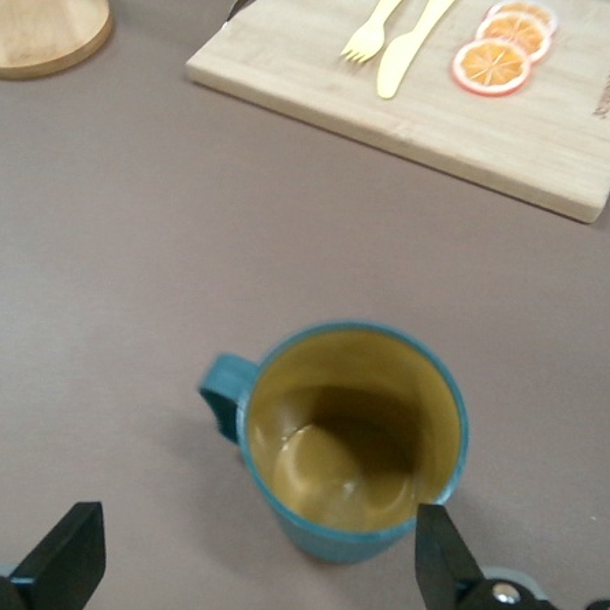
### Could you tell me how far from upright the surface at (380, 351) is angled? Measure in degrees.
4 degrees

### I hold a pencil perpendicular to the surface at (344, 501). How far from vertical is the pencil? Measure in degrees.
1 degree

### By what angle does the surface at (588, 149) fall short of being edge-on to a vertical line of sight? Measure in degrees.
88 degrees

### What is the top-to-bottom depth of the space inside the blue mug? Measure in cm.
8 cm

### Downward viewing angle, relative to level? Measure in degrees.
58 degrees

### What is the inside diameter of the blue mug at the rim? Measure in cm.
8 cm

